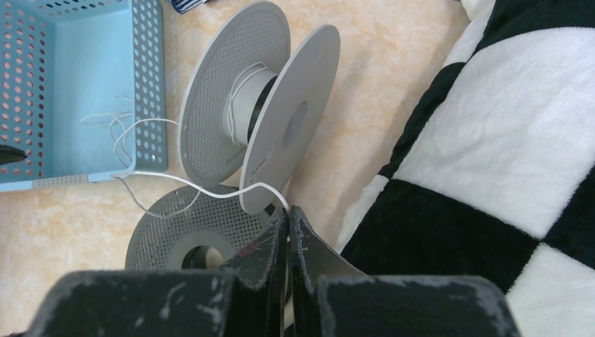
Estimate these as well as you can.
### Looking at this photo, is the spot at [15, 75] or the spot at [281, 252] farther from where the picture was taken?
spot at [15, 75]

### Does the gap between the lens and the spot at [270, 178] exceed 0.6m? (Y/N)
N.

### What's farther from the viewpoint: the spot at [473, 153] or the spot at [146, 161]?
spot at [146, 161]

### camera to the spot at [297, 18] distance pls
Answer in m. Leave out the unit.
0.435

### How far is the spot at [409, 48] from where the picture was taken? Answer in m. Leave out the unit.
0.406

